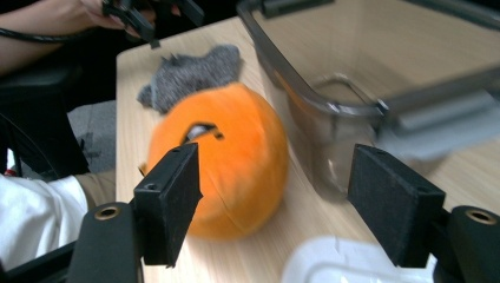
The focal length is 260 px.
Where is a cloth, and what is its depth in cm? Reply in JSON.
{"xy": [188, 73], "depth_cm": 36.1}
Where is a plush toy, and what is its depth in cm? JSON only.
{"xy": [223, 118], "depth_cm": 18.4}
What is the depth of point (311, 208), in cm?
24.0
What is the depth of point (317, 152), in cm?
18.9
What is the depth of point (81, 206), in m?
0.370
